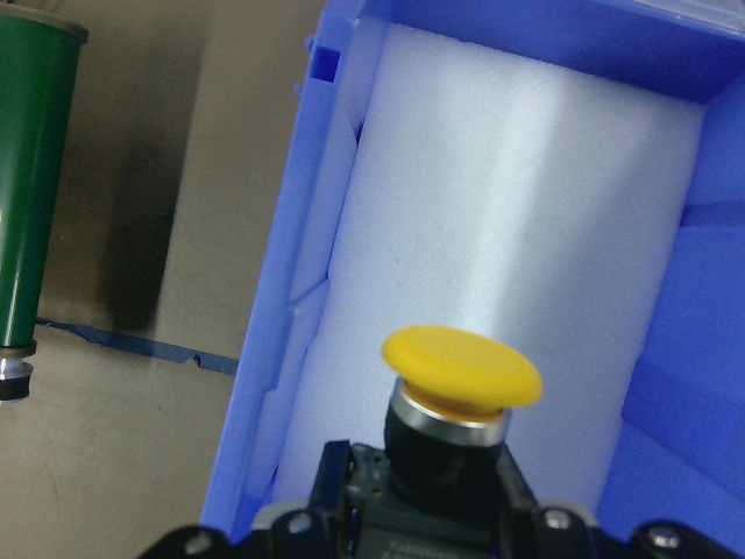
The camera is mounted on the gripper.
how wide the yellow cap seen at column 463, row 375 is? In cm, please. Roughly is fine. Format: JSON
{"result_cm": 4}
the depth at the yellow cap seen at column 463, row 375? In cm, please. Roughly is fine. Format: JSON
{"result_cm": 13}
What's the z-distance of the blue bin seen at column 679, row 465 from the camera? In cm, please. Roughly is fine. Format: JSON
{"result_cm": 24}
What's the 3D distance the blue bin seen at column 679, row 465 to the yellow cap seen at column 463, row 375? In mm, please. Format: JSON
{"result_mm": 166}
